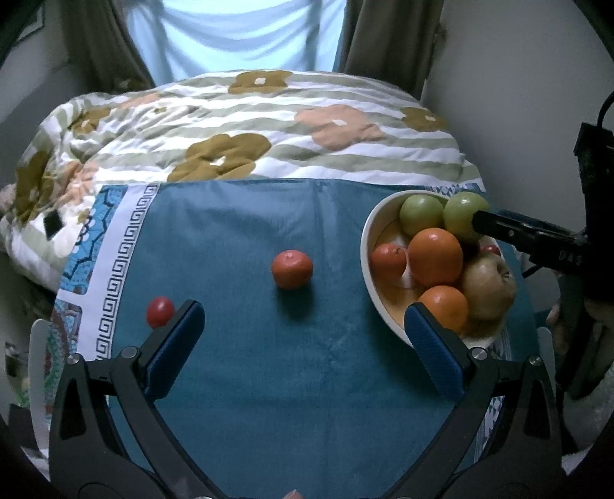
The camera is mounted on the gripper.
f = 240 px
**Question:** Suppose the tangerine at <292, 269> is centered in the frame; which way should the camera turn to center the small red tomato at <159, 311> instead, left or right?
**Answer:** left

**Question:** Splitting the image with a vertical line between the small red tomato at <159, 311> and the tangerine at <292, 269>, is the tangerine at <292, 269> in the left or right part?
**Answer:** right

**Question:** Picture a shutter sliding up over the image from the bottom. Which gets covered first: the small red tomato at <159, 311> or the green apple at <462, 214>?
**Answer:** the small red tomato

